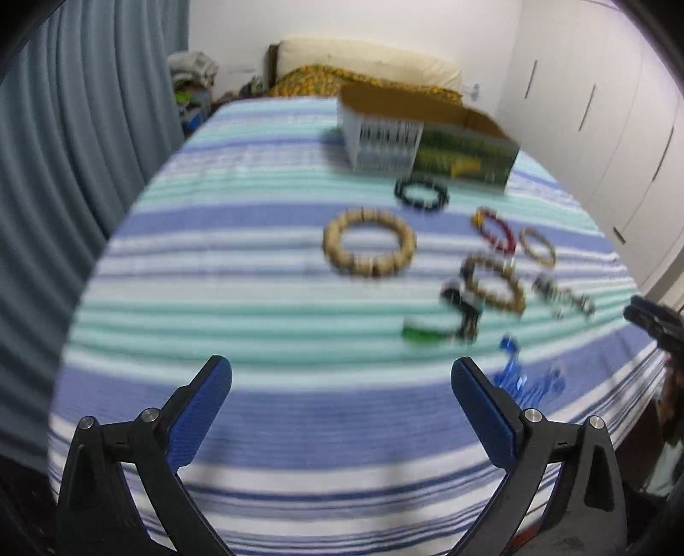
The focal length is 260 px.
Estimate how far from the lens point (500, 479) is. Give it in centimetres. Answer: 11.7
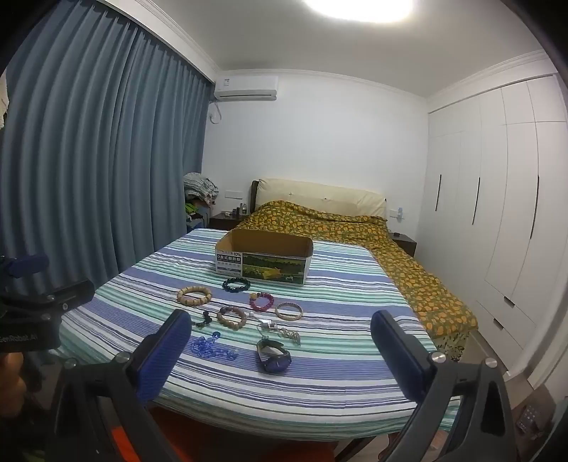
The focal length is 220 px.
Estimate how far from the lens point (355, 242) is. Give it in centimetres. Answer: 213.7
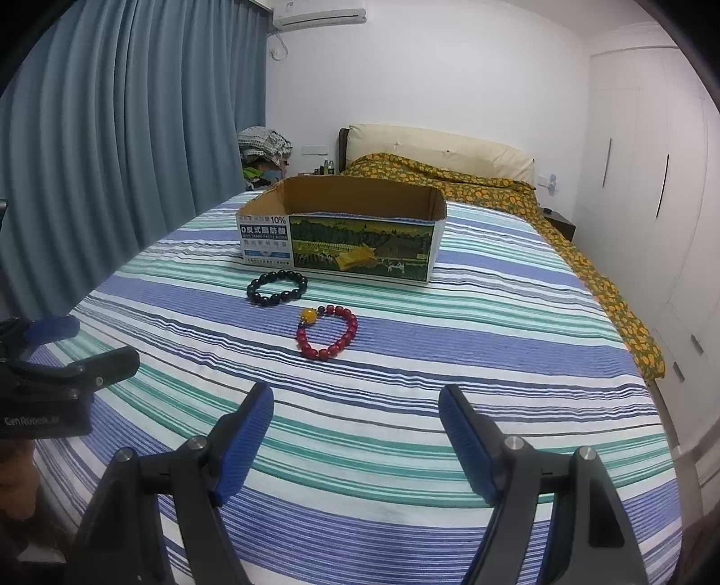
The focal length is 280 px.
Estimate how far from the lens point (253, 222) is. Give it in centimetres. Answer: 34.7
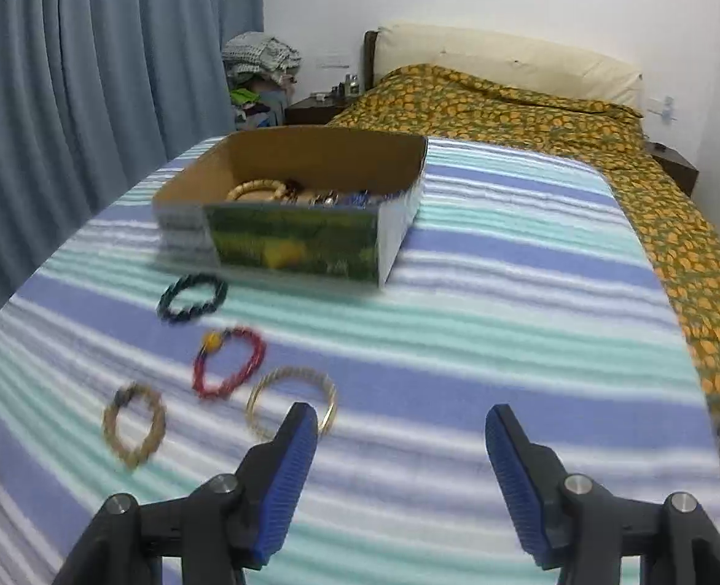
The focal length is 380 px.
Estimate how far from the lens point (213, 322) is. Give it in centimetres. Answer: 33.8
